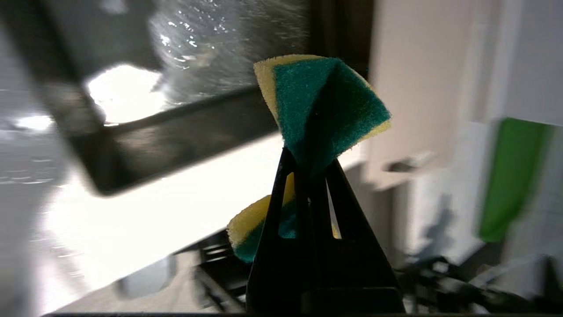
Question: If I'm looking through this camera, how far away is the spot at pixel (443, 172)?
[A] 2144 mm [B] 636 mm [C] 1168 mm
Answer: [B] 636 mm

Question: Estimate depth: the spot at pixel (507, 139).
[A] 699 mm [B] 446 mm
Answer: [A] 699 mm

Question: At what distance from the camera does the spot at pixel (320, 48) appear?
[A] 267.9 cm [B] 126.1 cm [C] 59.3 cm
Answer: [C] 59.3 cm

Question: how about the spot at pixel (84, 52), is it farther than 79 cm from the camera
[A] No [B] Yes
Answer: [A] No

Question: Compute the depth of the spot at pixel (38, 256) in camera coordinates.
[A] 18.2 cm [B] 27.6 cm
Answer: [B] 27.6 cm

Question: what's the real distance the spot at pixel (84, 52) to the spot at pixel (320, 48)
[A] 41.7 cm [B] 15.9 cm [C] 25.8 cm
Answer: [A] 41.7 cm

